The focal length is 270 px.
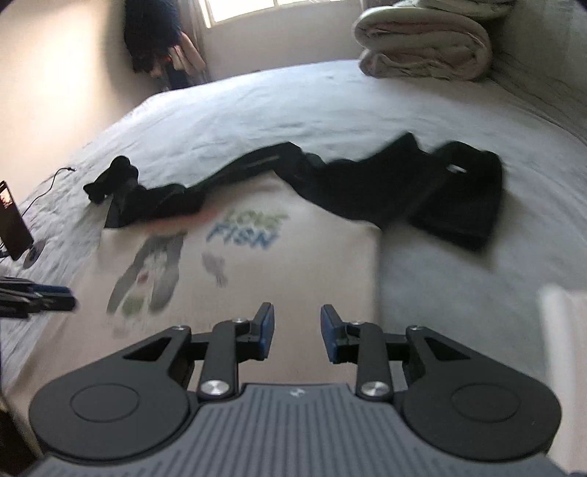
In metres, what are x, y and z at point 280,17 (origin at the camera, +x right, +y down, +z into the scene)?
(-0.123, -1.920, 1.728)

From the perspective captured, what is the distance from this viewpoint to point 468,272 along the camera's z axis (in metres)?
0.196

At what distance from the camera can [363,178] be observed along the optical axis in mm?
287

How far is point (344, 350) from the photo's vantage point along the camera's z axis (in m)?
0.086

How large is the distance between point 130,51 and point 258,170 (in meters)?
2.505

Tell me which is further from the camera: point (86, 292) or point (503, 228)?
point (86, 292)

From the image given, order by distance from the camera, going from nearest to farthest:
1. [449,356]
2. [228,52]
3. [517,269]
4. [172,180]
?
1. [449,356]
2. [517,269]
3. [172,180]
4. [228,52]

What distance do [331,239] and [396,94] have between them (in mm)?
535

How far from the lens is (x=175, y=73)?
6.597 ft

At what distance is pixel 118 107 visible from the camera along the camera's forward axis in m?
1.759

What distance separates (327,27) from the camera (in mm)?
1736

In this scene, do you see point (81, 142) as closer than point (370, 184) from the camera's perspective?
No

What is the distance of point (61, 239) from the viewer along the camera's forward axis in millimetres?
381

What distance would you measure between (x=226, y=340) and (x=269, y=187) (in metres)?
0.281

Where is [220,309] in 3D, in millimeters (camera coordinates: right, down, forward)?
(-61, 54, 216)

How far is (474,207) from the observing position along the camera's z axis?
0.775 ft

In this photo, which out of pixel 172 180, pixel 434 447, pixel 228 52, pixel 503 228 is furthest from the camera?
pixel 228 52

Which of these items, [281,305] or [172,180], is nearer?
[281,305]

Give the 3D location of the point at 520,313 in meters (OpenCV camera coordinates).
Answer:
(0.178, 0.055, 0.156)

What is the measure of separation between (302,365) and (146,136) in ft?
2.845

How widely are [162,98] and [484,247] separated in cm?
173.5

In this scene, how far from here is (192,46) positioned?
1.843 meters

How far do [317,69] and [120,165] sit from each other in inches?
36.89
